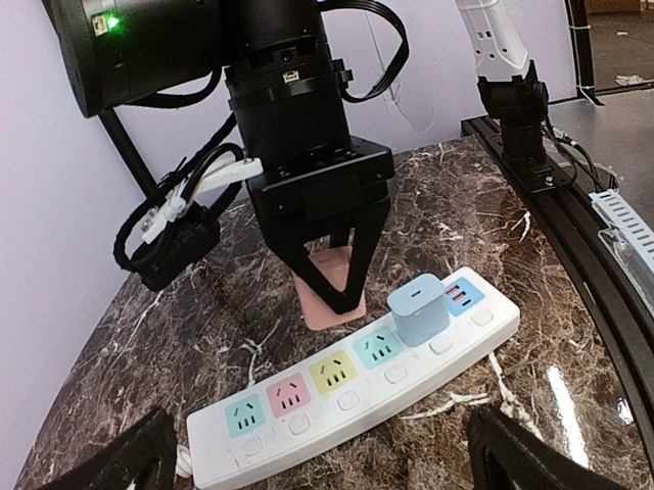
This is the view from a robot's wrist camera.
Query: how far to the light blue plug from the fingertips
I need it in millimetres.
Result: 166mm
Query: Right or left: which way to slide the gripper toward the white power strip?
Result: Right
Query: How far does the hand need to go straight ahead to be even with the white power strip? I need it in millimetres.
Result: 130mm
